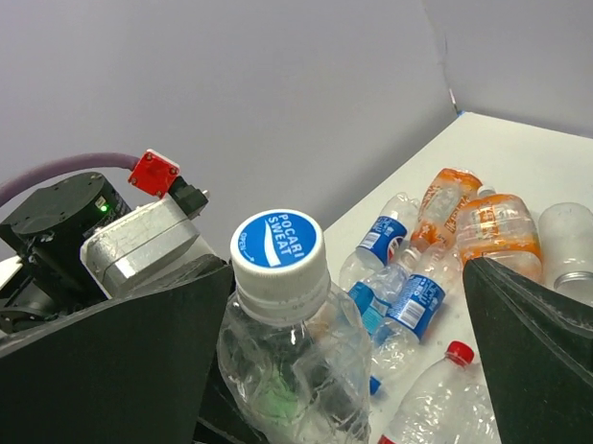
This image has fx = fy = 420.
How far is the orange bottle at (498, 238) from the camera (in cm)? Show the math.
Physical size ≈ 10.9 cm
Edge pixels: (456, 238), (537, 238)
Size in pixels = 537 - 456 = 81 px
Distance = focal length * physical size / size in pixels = 420 * 10.9 / 81 = 56.5 cm
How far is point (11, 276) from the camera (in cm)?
31.3
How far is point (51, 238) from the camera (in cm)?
22.7
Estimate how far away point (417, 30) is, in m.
0.857
